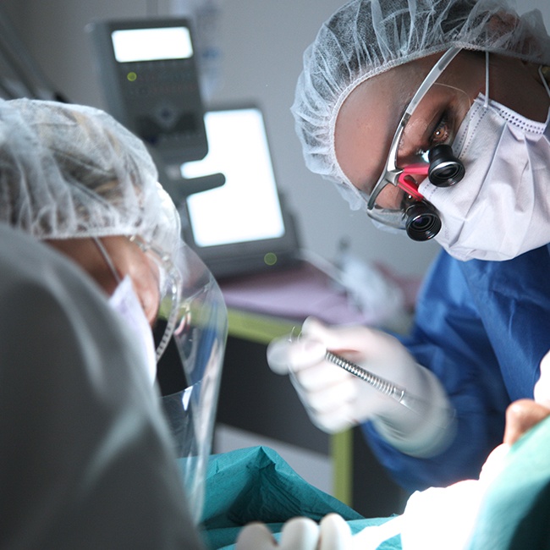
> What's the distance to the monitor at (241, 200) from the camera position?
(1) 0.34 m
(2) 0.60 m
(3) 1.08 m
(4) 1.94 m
4
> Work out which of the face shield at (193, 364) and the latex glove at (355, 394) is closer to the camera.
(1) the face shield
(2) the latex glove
1
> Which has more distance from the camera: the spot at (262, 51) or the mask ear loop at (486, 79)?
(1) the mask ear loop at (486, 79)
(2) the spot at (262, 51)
2
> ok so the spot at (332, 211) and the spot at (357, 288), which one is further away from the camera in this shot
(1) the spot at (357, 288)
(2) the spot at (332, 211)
2
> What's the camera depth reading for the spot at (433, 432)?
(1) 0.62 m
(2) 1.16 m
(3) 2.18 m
2
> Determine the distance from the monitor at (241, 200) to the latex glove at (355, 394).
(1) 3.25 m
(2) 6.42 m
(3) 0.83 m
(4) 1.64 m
3
